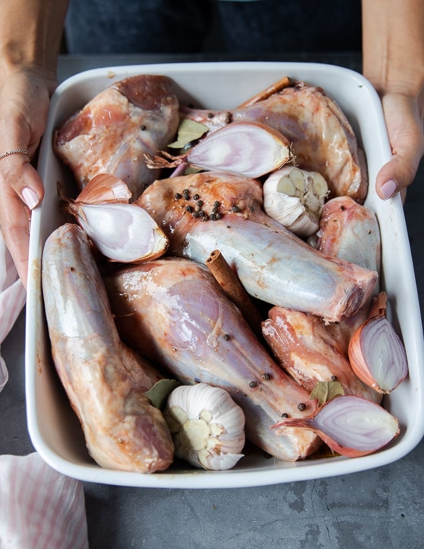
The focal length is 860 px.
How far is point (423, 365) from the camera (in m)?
0.51
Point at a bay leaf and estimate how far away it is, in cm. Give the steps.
Pixel: (188, 133)
Opposite edges: (168, 146), (203, 124)
Span in the image = √((203 - 168)² + (146 - 124)²) = 41 px
Physical span ≈ 3.0 cm
Distance from the camera = focal length × physical span / span in the image = 860 × 3.0 / 41 = 62.9 cm
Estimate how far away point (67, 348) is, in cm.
49.5
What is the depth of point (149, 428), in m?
0.48
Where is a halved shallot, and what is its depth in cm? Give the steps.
Pixel: (235, 150)
Opposite edges: (146, 159), (290, 145)
Span in the image = √((290 - 146)² + (159 - 145)²) = 145 px
Physical span ≈ 9.5 cm
Distance from the camera = focal length × physical span / span in the image = 860 × 9.5 / 145 = 56.3 cm
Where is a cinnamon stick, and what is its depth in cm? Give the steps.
Pixel: (234, 290)
Opposite edges: (211, 253), (261, 337)
Span in the image = √((261 - 211)² + (337 - 253)²) = 98 px
Physical span ≈ 6.0 cm
Distance from the camera = focal length × physical span / span in the image = 860 × 6.0 / 98 = 52.7 cm
